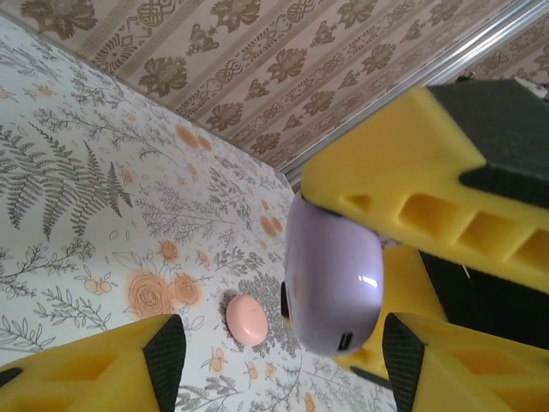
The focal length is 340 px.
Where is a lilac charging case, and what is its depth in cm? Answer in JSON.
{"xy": [334, 257], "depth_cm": 7.8}
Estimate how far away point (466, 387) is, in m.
0.060
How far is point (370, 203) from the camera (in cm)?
7.5
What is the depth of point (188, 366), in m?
0.250
